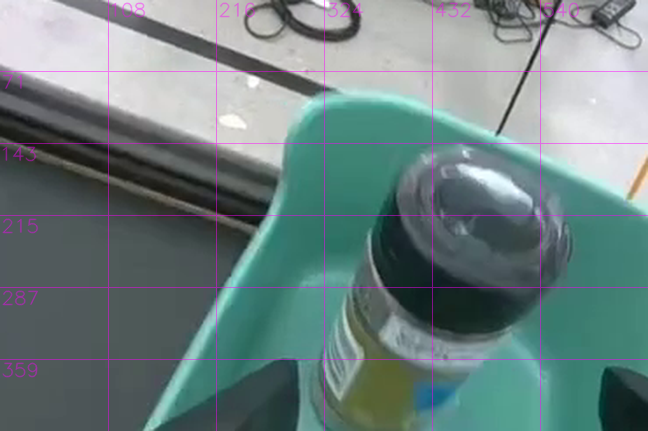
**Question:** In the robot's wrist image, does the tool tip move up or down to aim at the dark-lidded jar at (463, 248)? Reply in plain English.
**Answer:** Up, toward the dark-lidded jar at (463, 248).

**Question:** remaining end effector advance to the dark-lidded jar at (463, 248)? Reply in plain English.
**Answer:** Something like 2.2 centimeters.

